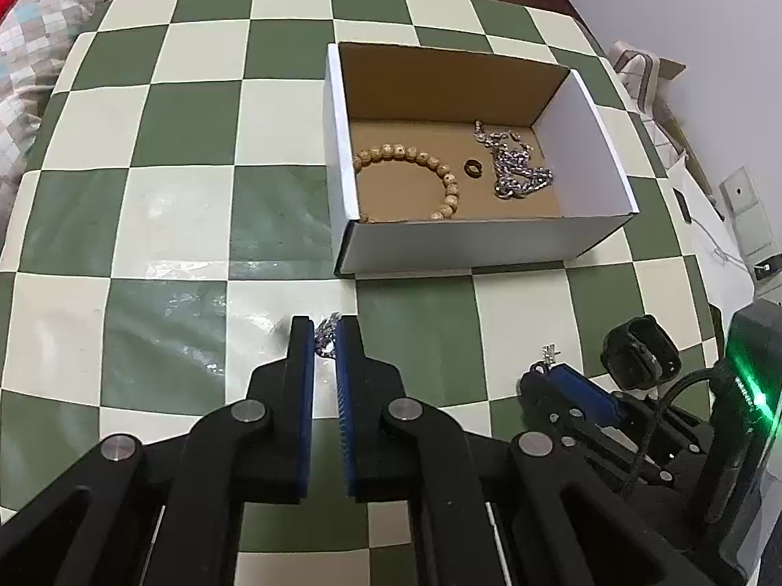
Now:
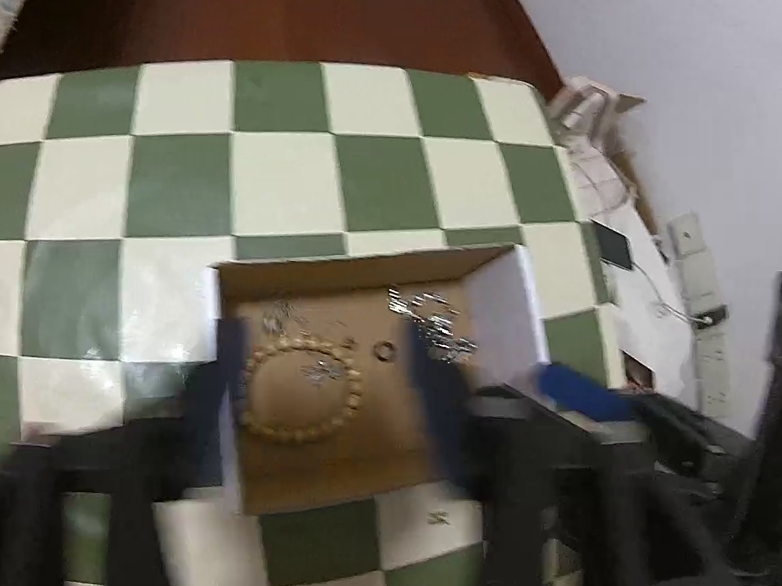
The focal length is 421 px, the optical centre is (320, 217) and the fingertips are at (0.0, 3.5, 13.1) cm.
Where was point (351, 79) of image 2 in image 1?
out of view
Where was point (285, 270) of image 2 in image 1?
[388, 60]
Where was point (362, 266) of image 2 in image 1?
[450, 78]
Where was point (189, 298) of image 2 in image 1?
[301, 120]
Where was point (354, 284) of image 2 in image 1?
[443, 118]
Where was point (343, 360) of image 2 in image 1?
[439, 168]
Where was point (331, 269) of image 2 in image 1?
[426, 76]
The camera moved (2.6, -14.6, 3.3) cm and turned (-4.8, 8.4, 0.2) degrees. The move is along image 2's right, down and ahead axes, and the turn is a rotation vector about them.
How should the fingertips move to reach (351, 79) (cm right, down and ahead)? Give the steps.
Match in image 1: out of view, so can't triangulate
Depth by eye: about 34.2 cm
Right of the camera: about 2.6 cm
Down from the camera: about -11.6 cm
Offset = (right, down, depth) - fingertips = (2.6, -11.6, 34.2) - (0.0, 3.5, 13.1) = (2.6, -15.1, 21.1) cm
Between the fingers? no
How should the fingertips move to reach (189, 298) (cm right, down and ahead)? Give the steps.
Match in image 1: (301, 120)
Lens distortion: small
Corrected for the turn = (301, 120) rotated by (4.8, -8.4, -0.2) degrees = (237, 80)
Parallax in y = 80 - 298 = -218 px
Pixels from centre = 80 - 217 = -137 px
Depth = (focal length * move down - pixels from centre * move ahead) / parallax = (421 * (-14.6) - (-137) * 3.3) / (-218) = (-6146.6 - (-452.1)) / (-218) = -5694.5 / (-218) = 26.1 cm
Right of the camera: about -8.5 cm
Down from the camera: about 5.3 cm
Offset = (right, down, depth) - fingertips = (-8.5, 5.3, 26.1) - (0.0, 3.5, 13.1) = (-8.5, 1.8, 13.0) cm
Between the fingers? no
